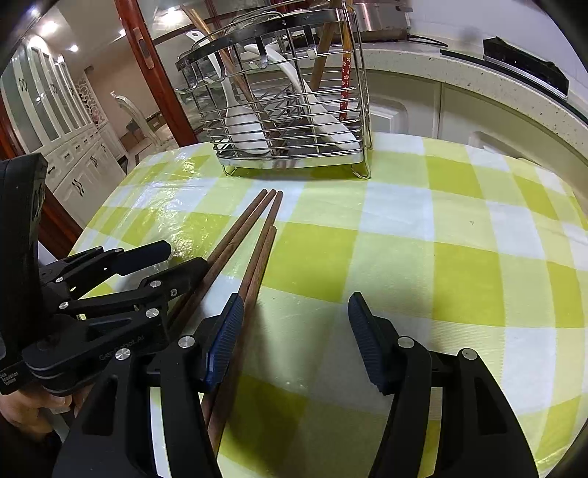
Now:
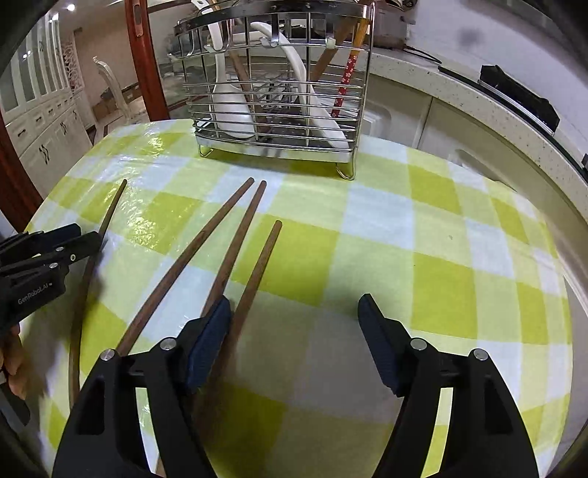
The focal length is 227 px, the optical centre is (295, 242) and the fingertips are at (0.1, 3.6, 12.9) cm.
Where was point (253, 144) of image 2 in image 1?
[270, 158]
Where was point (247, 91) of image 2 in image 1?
[255, 110]
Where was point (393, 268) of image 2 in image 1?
[412, 261]
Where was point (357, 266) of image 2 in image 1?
[376, 262]
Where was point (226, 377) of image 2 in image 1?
[253, 374]
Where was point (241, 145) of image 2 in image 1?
[260, 160]
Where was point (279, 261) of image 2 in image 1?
[300, 264]
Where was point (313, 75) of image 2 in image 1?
[312, 84]
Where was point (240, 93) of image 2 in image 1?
[252, 112]
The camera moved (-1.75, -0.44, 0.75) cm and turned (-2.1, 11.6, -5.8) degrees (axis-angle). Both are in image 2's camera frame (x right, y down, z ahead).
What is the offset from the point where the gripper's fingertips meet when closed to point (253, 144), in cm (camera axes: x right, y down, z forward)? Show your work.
Same point in image 1: (270, 158)
Lens distortion: too large to triangulate
Estimated depth ≈ 17.3 cm
Right of the camera ≈ -3.5 cm
Down from the camera ≈ -8.1 cm
Offset = (right, down, depth) - fingertips = (-3.5, -8.1, 17.3) - (0.1, 3.6, 12.9) = (-3.6, -11.7, 4.4) cm
Is that point where the fingertips would close? no
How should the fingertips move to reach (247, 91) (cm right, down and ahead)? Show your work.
Same point in image 1: (255, 110)
Lens distortion: too large to triangulate
Estimated depth ≈ 14.6 cm
Right of the camera ≈ -3.8 cm
Down from the camera ≈ -11.9 cm
Offset = (right, down, depth) - fingertips = (-3.8, -11.9, 14.6) - (0.1, 3.6, 12.9) = (-3.9, -15.5, 1.7) cm
Is that point where the fingertips would close? no
